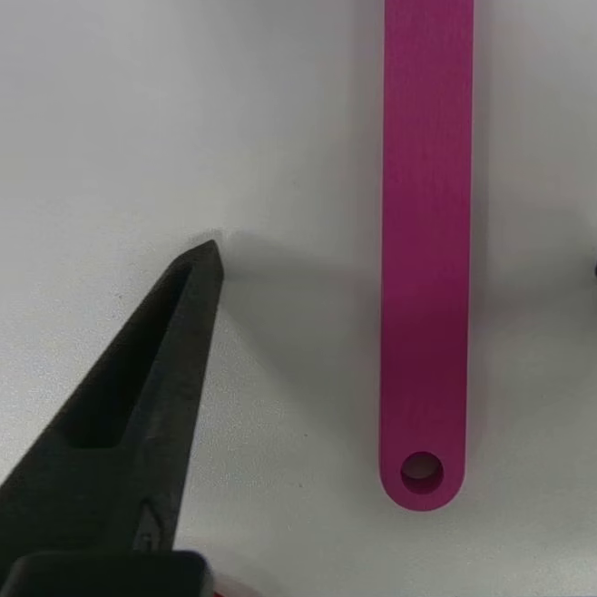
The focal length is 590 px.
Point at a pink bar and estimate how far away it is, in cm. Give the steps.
Location: (419, 229)
Edge pixels: (382, 237), (469, 237)
Span in the image = 469 - 382 = 87 px
Real span ≈ 1.8 cm
Depth = focal length · real span / span in the image = 590 · 1.8 / 87 = 12.2 cm
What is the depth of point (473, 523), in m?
0.13
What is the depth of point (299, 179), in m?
0.13
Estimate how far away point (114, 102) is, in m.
0.13
